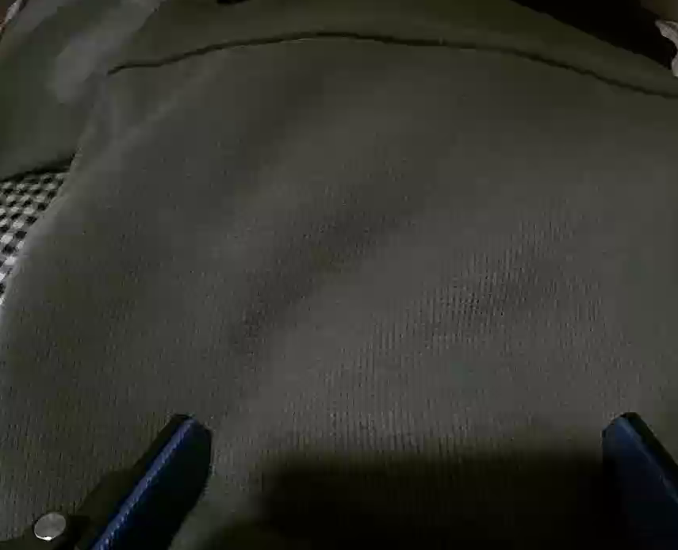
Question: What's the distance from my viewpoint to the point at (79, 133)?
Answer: 29.1cm, roughly.

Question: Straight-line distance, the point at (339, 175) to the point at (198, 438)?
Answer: ~8.5cm

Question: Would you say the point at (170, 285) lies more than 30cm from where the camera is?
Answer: no

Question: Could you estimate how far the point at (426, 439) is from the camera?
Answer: It's roughly 10.7cm from the lens.

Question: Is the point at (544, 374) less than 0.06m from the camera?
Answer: no

